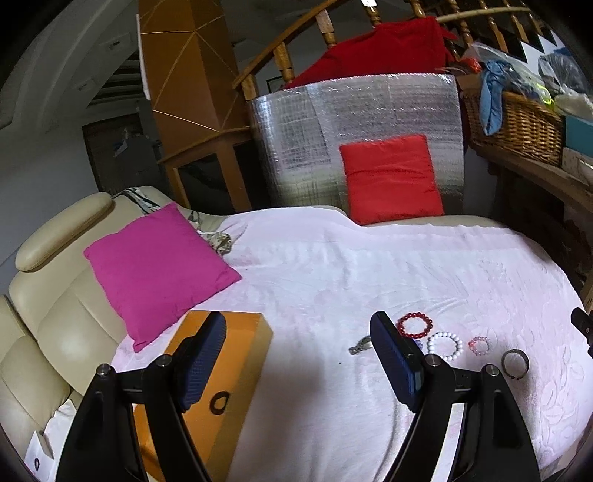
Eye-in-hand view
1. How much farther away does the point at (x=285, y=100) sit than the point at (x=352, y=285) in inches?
Estimated 14.7 in.
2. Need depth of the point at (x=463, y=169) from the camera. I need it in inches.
Somewhere near 32.1 in.
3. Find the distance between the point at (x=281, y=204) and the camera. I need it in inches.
Depth: 48.0 in.
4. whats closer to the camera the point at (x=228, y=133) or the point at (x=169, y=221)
Looks like the point at (x=169, y=221).
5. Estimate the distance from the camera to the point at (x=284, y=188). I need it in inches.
About 45.9 in.
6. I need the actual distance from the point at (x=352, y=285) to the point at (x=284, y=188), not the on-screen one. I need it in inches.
31.4 in or so.
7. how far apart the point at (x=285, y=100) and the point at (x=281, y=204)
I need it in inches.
I'd say 21.9 in.
